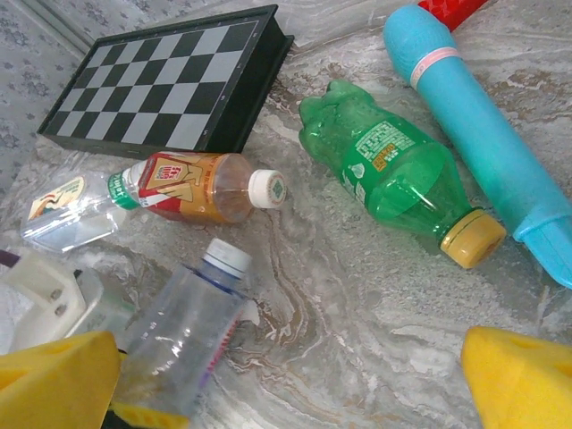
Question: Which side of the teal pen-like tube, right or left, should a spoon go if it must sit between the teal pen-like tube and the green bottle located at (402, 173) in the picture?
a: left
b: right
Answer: a

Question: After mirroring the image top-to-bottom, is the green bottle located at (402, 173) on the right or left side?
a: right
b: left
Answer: a

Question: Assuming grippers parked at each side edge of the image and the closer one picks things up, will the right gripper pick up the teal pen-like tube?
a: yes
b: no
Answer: a

